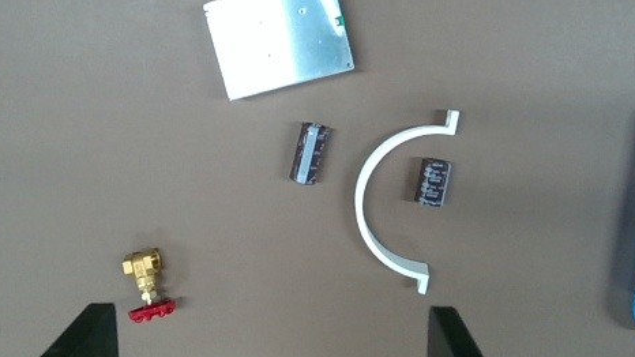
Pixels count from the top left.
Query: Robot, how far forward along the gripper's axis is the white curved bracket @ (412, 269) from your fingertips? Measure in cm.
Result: About 39.4 cm.
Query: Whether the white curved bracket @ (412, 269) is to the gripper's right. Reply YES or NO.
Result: YES.
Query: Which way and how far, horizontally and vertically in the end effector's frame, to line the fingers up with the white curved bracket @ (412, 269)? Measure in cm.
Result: 12.4 cm right and 11.6 cm down.
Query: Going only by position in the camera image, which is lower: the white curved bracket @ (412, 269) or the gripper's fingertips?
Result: The gripper's fingertips.
